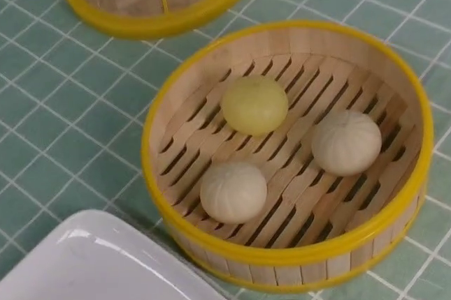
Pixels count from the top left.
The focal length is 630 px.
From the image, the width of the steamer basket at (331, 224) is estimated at 221 mm.
